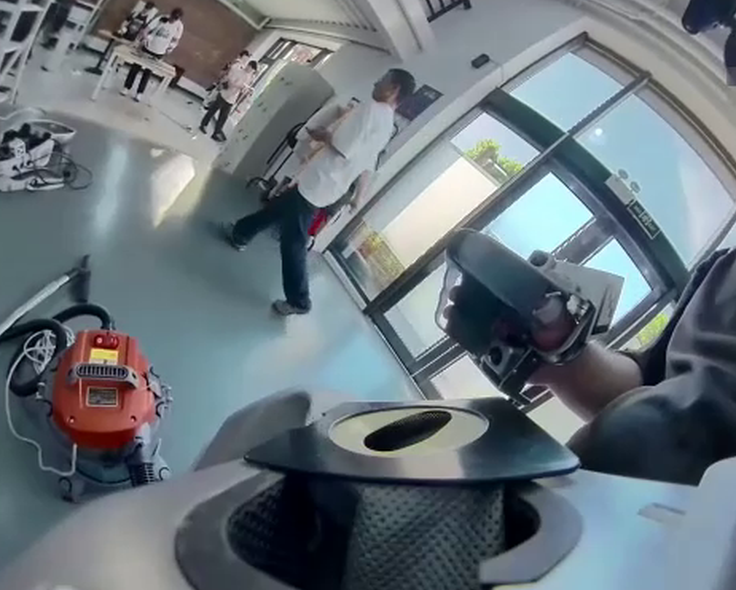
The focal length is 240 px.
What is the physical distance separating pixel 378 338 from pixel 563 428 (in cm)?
194.9

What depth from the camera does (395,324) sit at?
7.954 feet

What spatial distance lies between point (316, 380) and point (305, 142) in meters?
2.216

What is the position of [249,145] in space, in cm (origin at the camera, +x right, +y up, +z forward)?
(-149.6, 191.5, 272.6)

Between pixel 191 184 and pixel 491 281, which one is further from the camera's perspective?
pixel 191 184

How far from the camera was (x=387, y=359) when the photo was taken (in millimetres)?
2226

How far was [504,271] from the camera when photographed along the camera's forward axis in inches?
6.66

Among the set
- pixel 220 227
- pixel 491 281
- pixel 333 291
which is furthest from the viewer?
pixel 333 291

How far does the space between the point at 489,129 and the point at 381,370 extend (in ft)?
8.764

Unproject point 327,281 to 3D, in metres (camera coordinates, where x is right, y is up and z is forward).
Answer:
(-0.418, 0.143, 2.483)

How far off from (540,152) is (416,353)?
7.613ft

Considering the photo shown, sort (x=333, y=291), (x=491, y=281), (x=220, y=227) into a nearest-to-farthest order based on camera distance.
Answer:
(x=491, y=281)
(x=220, y=227)
(x=333, y=291)

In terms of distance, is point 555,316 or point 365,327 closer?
point 555,316

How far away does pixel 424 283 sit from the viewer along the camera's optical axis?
2314 millimetres

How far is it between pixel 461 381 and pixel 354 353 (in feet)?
3.404

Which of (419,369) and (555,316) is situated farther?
(419,369)

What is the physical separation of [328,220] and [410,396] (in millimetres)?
1907

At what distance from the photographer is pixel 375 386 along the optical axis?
1829 millimetres

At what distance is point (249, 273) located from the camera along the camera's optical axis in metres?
1.679

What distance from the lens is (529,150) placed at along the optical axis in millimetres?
1926

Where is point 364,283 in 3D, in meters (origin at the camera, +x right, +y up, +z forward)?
(-0.045, 0.134, 2.657)

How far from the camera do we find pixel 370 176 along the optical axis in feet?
6.836

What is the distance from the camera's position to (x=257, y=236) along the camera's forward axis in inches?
81.56
